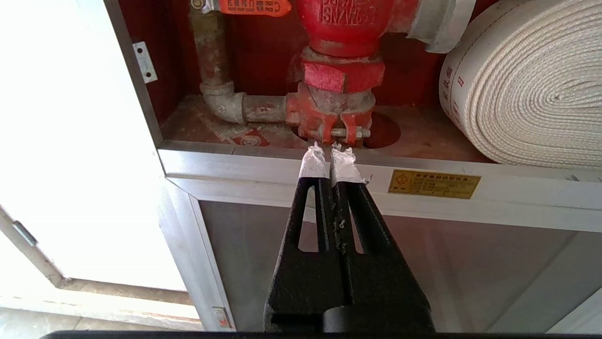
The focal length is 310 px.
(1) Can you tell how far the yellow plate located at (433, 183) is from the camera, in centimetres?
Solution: 33.0 centimetres, roughly.
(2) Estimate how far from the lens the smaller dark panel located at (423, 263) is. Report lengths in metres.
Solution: It's about 0.425 metres away.
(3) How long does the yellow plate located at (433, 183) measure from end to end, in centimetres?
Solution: Around 9.3 centimetres, longest side.
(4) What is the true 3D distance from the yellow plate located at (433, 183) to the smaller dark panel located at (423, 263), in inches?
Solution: About 6.0 inches, straight-line.
